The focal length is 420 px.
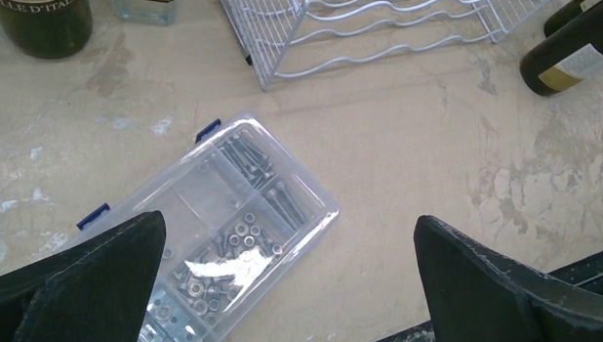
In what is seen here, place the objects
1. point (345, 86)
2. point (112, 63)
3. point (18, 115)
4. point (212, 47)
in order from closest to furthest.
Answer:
point (18, 115), point (112, 63), point (212, 47), point (345, 86)

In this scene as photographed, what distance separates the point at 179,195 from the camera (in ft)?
1.265

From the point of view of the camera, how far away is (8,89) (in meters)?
0.375

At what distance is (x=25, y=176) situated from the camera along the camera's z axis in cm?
35.9

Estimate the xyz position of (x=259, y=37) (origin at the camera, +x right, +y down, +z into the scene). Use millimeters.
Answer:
(-45, -143, 447)

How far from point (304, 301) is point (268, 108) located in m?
0.199

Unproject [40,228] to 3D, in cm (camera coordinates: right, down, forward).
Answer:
(-21.5, 4.7, 35.1)

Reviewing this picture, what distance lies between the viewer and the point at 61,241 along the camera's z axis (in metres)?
0.353

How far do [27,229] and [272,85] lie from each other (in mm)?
264

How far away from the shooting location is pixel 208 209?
38.6cm

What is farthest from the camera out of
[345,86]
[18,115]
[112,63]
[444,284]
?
[345,86]

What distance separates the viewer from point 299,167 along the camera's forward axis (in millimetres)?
402

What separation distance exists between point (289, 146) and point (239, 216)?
0.099 meters

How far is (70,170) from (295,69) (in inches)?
9.81

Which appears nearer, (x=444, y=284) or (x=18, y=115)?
(x=444, y=284)

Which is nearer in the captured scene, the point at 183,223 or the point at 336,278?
the point at 183,223

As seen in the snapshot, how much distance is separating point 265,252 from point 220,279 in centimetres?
4.6

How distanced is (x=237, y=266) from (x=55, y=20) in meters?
0.257

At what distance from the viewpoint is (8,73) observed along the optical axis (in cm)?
37.8

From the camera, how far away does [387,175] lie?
1.548 ft

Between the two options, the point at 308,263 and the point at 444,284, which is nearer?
the point at 444,284

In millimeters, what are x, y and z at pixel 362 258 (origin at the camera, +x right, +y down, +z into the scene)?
(62, 89, 432)

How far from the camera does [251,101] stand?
17.60 inches
